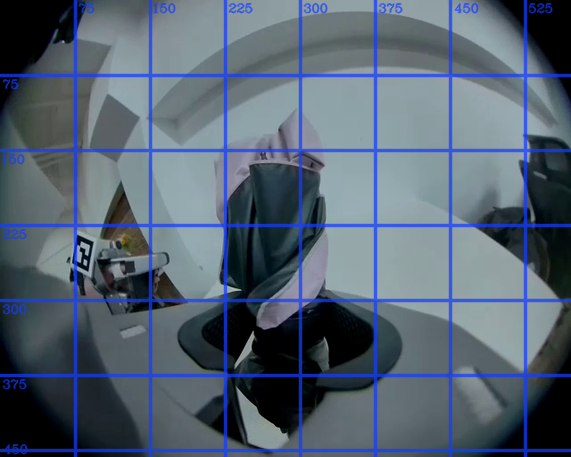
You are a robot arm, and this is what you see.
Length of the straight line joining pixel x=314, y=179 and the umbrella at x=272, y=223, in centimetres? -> 4.2
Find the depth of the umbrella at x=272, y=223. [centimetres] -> 8.4
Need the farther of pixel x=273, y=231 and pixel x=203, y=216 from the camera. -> pixel x=203, y=216
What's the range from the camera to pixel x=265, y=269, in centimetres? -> 8.2
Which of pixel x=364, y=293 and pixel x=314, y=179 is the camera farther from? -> pixel x=364, y=293
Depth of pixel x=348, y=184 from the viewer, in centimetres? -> 47.1
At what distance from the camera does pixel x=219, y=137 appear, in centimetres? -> 48.0
